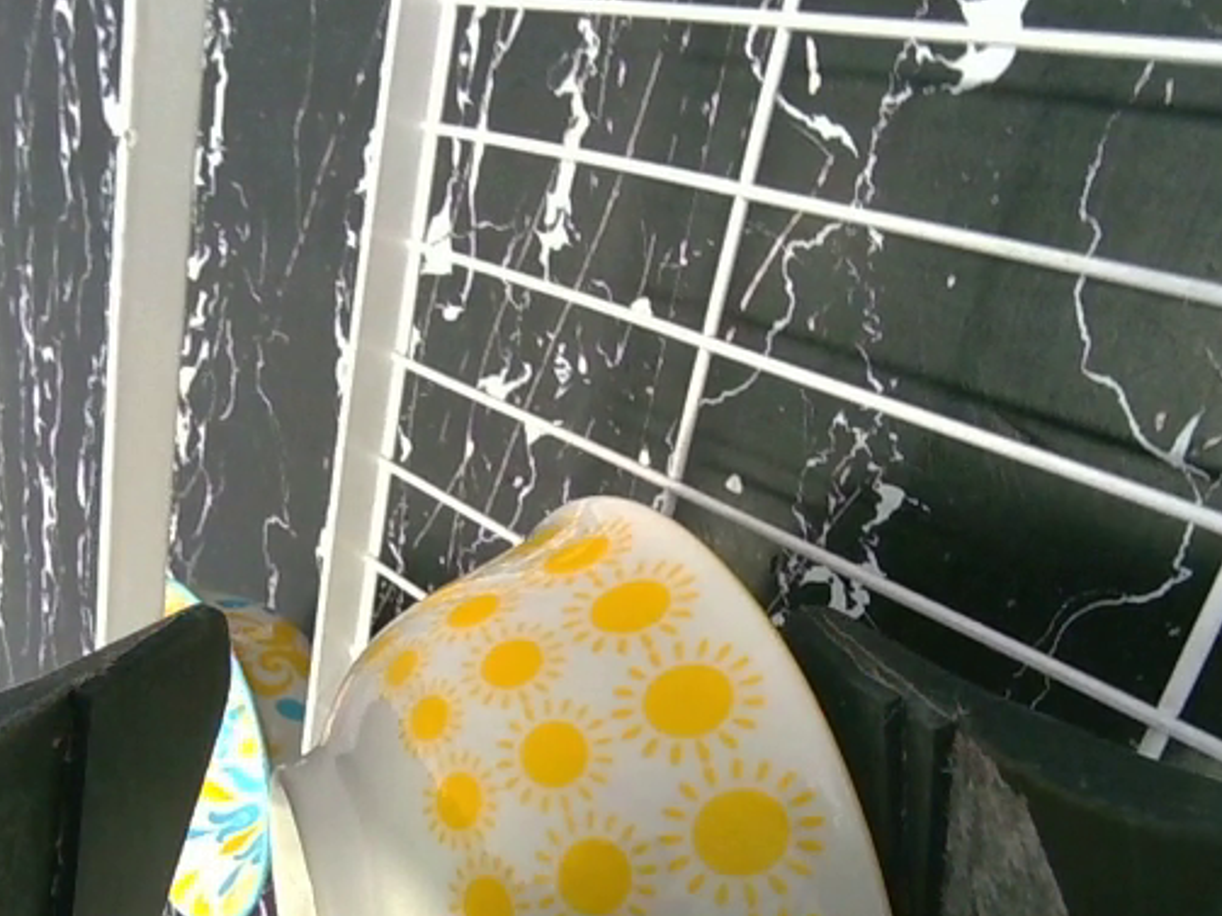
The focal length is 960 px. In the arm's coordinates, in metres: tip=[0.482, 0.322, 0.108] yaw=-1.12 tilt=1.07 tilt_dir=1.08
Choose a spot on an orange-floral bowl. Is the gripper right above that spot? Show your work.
Orange-floral bowl: at (572, 846)
Where the gripper would land: (796, 567)
Gap right in the picture ≈ 0.044 m, after correcting for the viewing angle (in raw pixels, the point is left of the landing spot)
Gap up in the picture ≈ -0.013 m
Picture right, in the arm's axes = (cos(yaw), sin(yaw)) = (cos(-1.12), sin(-1.12)) = (0.436, -0.900)
Picture up, in the arm's axes = (-sin(yaw), cos(yaw)) = (0.900, 0.436)
Move = gap right × picture right + gap up × picture up = 0.044 × (0.436, -0.900) + (-0.013) × (0.900, 0.436) = (0.007, -0.045) m
Target = tip + move = (0.482, 0.322) + (0.007, -0.045) = (0.489, 0.277) m
Distance to move = √(0.007² + (-0.045)²) = 0.046 m
Lined up (within 0.02 m)? 0.046 ≥ 0.02, so no
